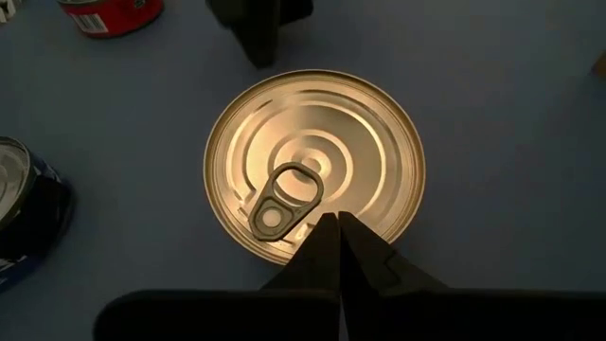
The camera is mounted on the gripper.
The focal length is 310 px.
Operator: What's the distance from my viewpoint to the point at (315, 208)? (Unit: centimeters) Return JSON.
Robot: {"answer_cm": 12.4}
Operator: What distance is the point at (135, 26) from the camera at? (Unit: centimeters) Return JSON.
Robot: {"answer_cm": 25.9}
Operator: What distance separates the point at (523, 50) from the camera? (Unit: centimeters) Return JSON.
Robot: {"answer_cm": 20.7}
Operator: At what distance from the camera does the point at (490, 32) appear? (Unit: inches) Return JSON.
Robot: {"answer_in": 8.7}
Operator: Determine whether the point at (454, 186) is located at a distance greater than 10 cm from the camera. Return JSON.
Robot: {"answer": true}
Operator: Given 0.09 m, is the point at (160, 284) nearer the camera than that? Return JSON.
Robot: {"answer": false}
